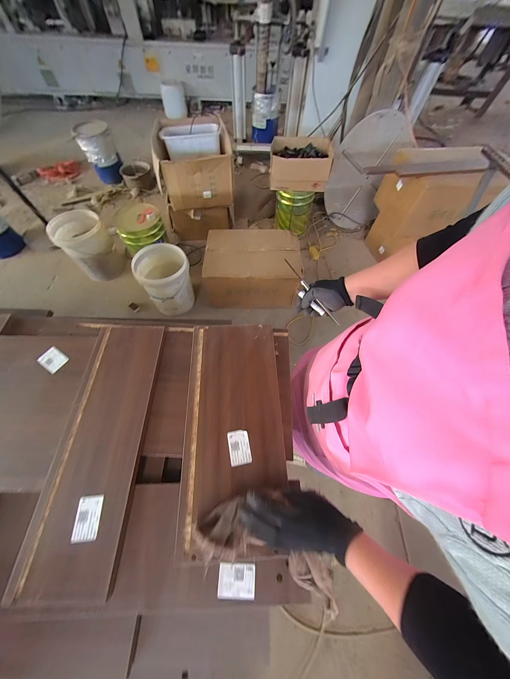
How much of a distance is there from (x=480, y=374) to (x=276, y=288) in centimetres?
128.2

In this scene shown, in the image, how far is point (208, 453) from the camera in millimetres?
427

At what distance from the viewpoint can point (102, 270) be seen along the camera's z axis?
5.272 ft

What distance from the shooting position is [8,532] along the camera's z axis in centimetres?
37.7

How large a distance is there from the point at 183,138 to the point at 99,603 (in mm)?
2049

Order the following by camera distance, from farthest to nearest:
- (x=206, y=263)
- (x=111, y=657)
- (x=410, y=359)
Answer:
(x=206, y=263) > (x=111, y=657) > (x=410, y=359)

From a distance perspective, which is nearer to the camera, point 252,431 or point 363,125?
point 252,431

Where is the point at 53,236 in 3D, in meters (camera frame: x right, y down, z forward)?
(-1.268, -0.650, 1.378)

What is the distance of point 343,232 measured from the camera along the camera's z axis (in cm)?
193.1

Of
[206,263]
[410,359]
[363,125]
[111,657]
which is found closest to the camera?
[410,359]

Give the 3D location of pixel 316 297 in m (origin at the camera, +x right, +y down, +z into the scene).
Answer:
(0.139, -0.096, 0.499)

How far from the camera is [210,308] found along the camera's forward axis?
5.125 ft

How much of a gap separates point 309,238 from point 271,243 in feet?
2.090

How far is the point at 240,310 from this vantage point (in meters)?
1.578

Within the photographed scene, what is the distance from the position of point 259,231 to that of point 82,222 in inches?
47.68

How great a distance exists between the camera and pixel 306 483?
104.9 centimetres

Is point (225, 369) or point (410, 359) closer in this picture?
point (410, 359)

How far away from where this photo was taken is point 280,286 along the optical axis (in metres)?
1.361

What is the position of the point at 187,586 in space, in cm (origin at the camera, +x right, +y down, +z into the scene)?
(-10.8, 39.6, 35.2)

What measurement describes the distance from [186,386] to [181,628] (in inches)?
14.90

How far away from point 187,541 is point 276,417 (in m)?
0.254

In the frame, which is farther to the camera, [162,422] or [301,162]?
[301,162]

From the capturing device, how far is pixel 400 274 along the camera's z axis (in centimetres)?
38.6
